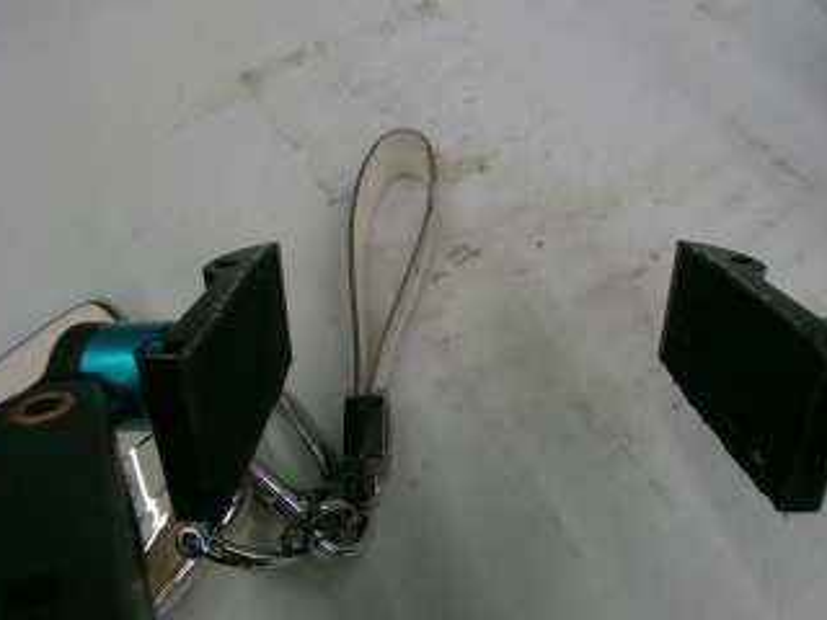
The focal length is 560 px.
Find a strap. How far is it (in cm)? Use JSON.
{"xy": [399, 158], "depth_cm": 16.3}
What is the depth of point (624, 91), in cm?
17.7
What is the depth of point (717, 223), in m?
0.151
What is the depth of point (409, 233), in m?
0.150
